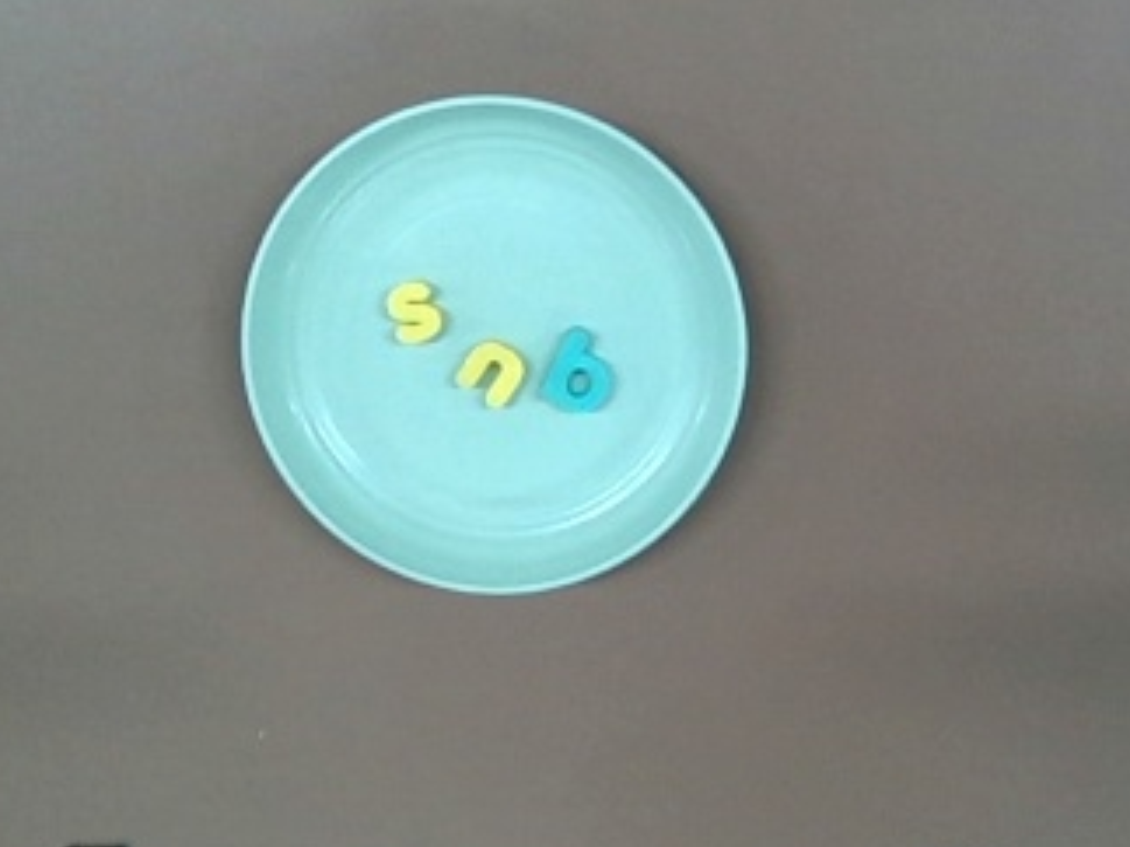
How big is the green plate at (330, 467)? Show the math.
Actual size ≈ 20.1 cm
Edge pixels: (243, 344), (750, 344)
Apparent size = 750 - 243 = 507 px
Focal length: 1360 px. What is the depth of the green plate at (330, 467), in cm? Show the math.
Distance = focal length * actual size / apparent size = 1360 * 20.1 / 507 = 53.9 cm
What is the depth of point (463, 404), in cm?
55.9
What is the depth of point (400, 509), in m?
0.564
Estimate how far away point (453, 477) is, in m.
0.565
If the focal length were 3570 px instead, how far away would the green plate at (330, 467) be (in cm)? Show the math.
Distance = focal length * actual size / apparent size = 3570 * 20.1 / 507 = 141.5 cm
